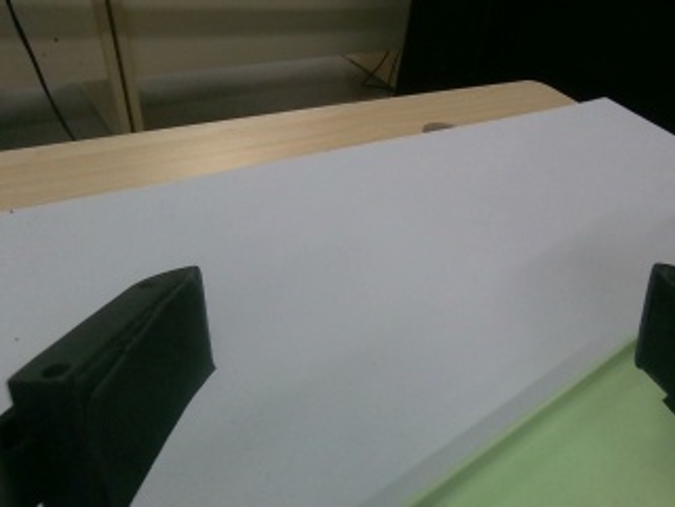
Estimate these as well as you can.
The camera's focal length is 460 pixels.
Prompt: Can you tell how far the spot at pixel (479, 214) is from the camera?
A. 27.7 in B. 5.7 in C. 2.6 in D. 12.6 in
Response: D

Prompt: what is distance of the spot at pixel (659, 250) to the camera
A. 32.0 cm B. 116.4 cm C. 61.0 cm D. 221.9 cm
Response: A

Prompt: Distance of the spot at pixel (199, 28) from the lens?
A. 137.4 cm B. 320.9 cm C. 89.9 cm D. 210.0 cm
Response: A

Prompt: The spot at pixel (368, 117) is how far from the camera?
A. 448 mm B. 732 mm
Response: A

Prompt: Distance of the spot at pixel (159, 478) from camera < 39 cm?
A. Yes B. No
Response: A

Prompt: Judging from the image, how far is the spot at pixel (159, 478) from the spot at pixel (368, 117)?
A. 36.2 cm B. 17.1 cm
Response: A

